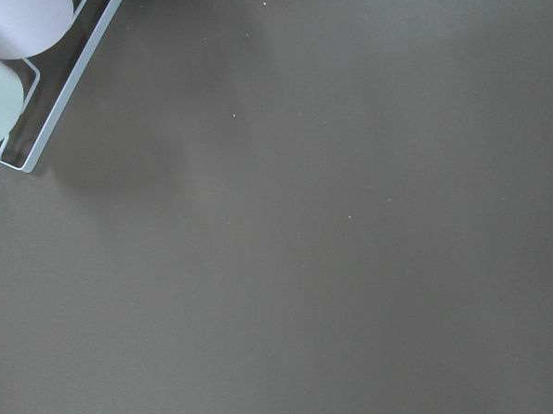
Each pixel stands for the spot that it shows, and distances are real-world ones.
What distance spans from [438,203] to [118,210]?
0.282 m

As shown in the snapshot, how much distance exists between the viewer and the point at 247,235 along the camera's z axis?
37.8 centimetres

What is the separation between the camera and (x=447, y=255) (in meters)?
0.383

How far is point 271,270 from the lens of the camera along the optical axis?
0.376m

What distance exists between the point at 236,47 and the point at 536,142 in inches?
11.33

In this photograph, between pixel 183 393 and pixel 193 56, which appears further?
pixel 193 56

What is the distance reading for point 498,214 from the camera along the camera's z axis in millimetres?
388

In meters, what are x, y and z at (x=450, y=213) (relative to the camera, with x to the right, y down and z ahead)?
(0.155, 0.006, 0.387)

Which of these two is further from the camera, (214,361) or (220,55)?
(220,55)

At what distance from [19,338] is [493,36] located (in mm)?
501

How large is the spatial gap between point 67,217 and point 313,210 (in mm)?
214

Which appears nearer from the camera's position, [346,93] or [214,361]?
[214,361]

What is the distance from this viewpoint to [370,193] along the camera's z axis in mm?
385

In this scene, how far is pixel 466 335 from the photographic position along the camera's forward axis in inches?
14.88

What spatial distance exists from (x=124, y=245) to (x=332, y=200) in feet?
0.608

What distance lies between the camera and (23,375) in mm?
360

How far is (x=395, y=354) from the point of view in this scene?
37.4 cm

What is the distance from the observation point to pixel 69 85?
1.240ft

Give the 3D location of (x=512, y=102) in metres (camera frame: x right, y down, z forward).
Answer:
(0.218, -0.096, 0.398)

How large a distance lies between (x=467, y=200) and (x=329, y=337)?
17.3 centimetres

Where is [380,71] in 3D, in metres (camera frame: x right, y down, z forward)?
(0.095, -0.124, 0.396)
